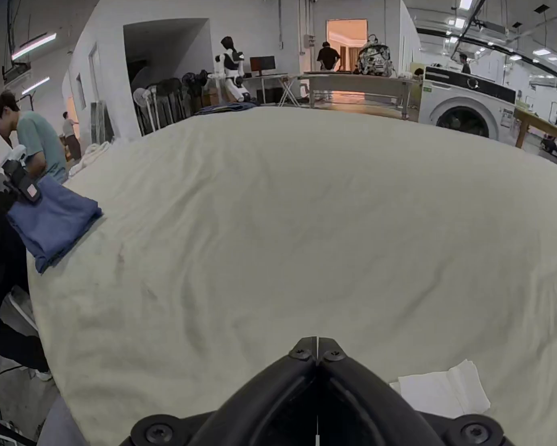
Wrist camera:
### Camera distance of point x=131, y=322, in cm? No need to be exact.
about 19 cm

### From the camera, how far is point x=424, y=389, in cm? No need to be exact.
about 11 cm

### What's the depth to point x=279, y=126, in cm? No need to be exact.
about 69 cm

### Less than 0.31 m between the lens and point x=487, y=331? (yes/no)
yes

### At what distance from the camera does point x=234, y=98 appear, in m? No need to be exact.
about 3.59 m

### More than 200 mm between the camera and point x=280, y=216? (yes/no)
yes

